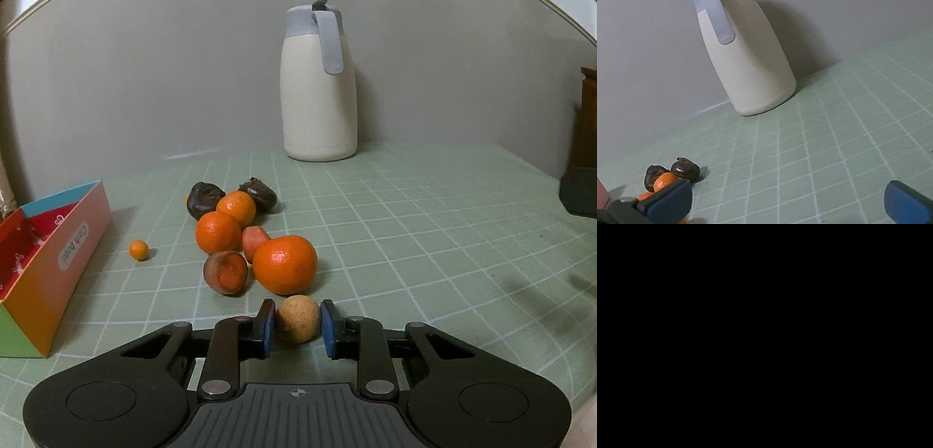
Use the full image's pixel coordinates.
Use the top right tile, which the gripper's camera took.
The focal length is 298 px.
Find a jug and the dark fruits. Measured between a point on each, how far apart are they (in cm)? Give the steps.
Jug: pixel (745, 49), depth ≈ 48.2 cm
Dark fruits: pixel (685, 168), depth ≈ 38.3 cm
Difference in the image plane ≈ 19.2 cm
Depth difference = 48.2 − 38.3 = 9.9 cm
Total distance = √(difference in the image plane² + depth difference²) = √(19.2² + 9.9²) = 21.6 cm
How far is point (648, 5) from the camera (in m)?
0.583
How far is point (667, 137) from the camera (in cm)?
64.4
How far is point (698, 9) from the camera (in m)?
0.487
